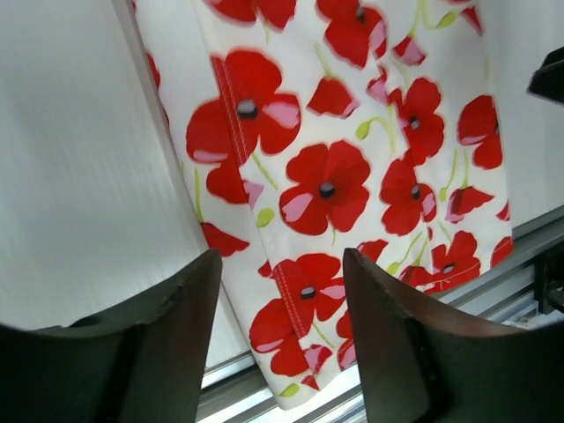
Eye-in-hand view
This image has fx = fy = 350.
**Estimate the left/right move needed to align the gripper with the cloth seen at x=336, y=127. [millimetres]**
35 millimeters to the right

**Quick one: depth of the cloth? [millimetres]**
Around 212 millimeters

